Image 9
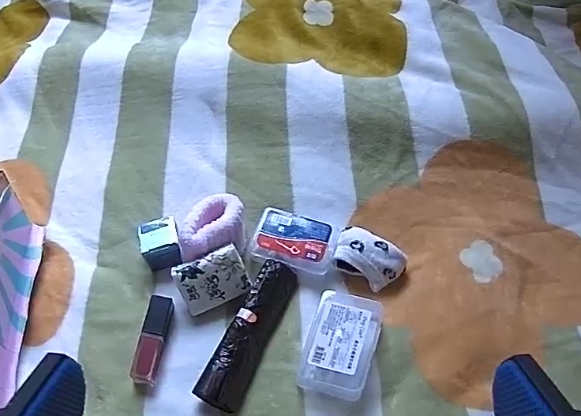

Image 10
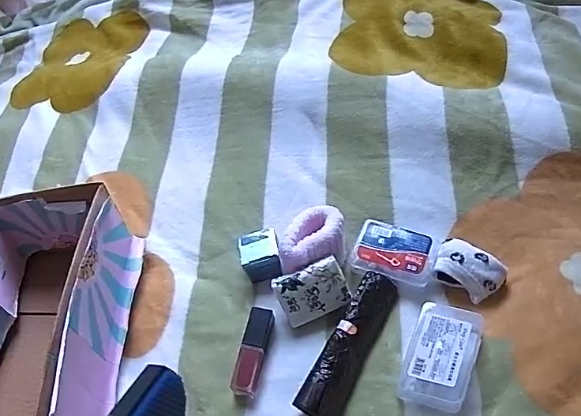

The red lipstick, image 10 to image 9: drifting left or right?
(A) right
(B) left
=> B
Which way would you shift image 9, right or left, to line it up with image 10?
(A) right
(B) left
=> A
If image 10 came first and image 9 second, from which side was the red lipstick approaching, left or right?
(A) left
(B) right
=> B
